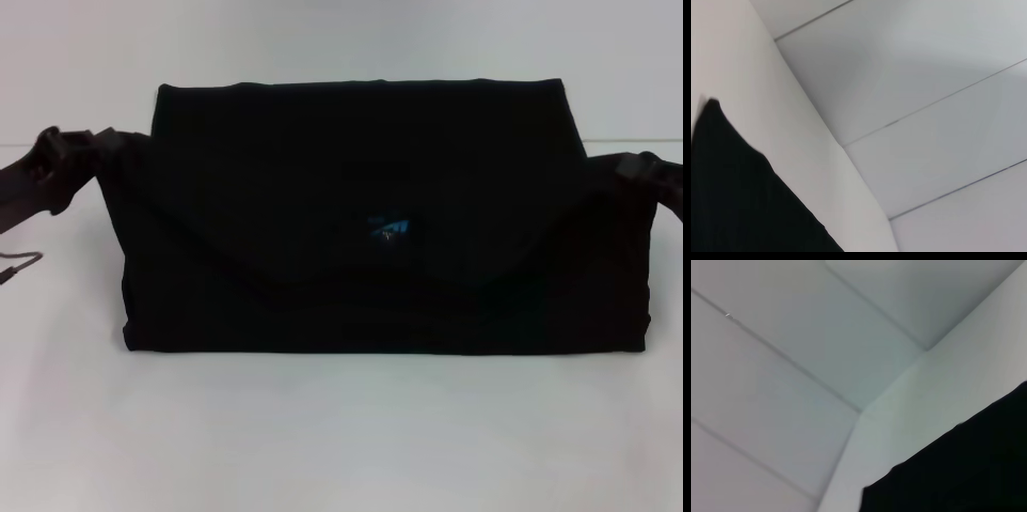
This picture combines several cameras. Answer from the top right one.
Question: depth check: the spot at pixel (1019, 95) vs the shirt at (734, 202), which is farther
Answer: the spot at pixel (1019, 95)

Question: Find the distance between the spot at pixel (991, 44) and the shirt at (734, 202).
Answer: 0.814 m

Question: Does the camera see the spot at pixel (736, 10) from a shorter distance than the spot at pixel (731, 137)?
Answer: no

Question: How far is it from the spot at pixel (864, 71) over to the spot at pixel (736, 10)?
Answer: 0.364 m

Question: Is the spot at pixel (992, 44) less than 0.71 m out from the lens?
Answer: no

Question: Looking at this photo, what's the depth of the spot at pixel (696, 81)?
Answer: 0.405 m

